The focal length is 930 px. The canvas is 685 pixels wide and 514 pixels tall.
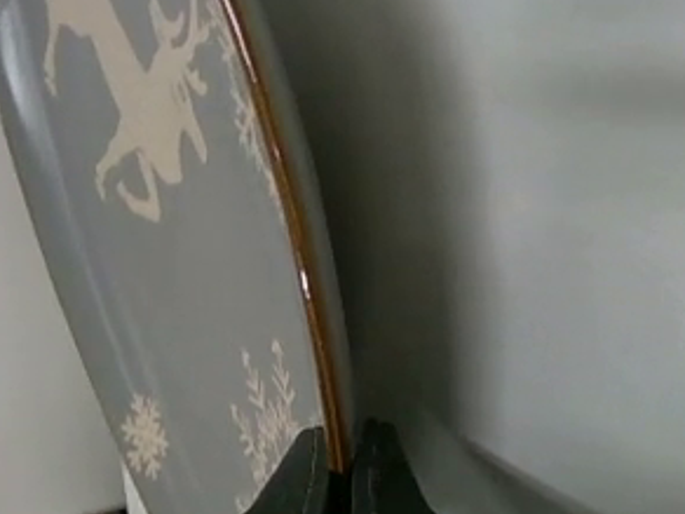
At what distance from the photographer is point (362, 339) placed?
17.1 cm

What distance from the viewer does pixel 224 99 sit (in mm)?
153

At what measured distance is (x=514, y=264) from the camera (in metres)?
0.127

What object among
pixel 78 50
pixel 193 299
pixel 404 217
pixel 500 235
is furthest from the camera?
pixel 78 50

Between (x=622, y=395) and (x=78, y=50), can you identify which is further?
(x=78, y=50)

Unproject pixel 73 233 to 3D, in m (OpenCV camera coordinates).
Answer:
(-0.069, -0.006, 0.245)

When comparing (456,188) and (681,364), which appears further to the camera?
(456,188)

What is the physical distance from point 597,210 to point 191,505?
0.137 metres

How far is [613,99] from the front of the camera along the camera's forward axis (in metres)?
0.107

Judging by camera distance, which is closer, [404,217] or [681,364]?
[681,364]

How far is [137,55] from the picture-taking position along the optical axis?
0.595 ft

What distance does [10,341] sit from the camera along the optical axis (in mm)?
414

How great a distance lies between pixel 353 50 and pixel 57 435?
32.4 cm

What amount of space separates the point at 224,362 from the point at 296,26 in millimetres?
65

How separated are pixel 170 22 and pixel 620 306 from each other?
0.310 feet

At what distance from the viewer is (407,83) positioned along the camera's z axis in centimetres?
14.6

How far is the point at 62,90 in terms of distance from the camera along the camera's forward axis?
0.225 metres

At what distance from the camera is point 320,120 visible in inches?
6.86

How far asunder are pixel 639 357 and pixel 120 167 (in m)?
0.133

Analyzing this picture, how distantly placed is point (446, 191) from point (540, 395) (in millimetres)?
34

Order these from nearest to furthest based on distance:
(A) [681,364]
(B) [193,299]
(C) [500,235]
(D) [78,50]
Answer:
(A) [681,364]
(C) [500,235]
(B) [193,299]
(D) [78,50]

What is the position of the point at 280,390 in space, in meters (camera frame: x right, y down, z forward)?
(-0.011, 0.023, 0.159)

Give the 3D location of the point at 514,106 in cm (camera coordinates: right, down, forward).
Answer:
(2.3, -2.0, 12.3)
